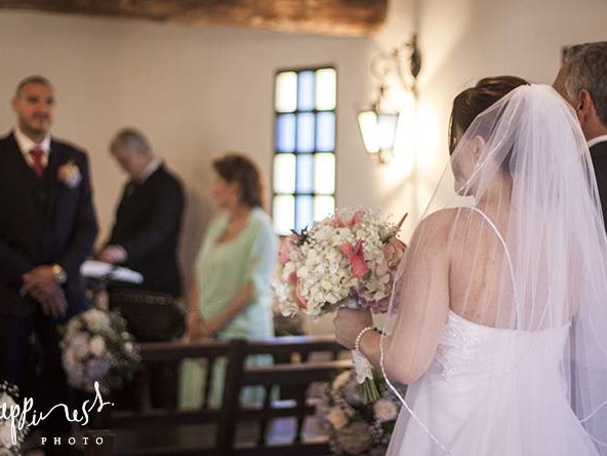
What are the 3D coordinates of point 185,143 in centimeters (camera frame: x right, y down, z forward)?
(-99, -71, 946)

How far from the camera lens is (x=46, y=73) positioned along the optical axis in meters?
9.51

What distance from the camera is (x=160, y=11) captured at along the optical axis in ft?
26.3

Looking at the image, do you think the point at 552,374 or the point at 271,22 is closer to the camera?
the point at 552,374

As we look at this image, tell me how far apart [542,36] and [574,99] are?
3.04 metres

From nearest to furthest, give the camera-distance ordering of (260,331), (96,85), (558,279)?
(558,279) < (260,331) < (96,85)

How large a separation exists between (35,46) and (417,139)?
3.73 meters

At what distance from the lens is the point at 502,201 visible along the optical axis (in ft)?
9.47

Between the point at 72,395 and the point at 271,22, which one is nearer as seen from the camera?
the point at 72,395

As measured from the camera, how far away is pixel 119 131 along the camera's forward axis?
9461 millimetres

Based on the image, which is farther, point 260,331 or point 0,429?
point 260,331

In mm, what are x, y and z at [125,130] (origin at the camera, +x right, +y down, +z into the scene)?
(-1384, -754, 8781)

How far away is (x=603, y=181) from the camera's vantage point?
3270 millimetres

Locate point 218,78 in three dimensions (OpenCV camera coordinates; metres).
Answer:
(-0.70, -1.23, 9.28)

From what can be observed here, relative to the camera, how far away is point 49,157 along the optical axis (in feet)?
19.7

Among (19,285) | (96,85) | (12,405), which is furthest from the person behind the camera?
(96,85)

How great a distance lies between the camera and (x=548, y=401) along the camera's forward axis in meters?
2.97

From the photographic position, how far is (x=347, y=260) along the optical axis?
312cm

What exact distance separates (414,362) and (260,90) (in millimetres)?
6406

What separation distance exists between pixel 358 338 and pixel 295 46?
5960mm

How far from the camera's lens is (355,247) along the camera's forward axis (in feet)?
10.2

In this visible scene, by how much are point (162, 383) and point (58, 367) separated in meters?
2.04

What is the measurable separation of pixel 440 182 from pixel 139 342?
509cm
